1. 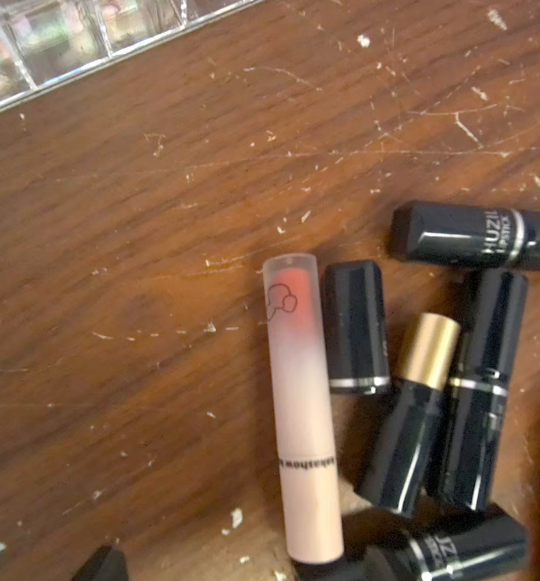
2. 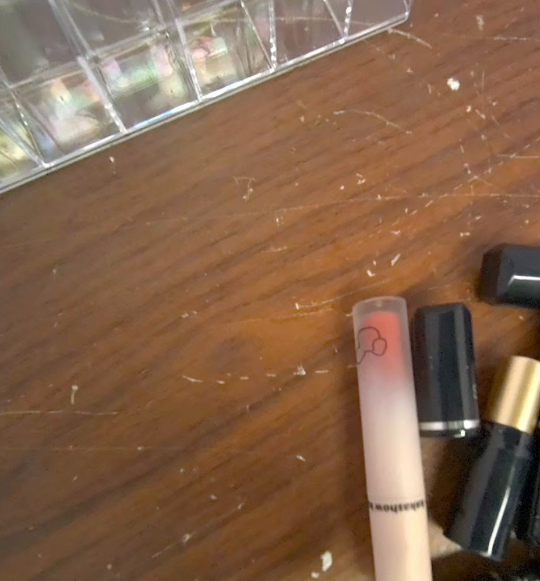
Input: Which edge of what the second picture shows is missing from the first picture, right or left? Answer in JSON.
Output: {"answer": "left"}
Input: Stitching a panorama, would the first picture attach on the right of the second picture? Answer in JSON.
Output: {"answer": "yes"}
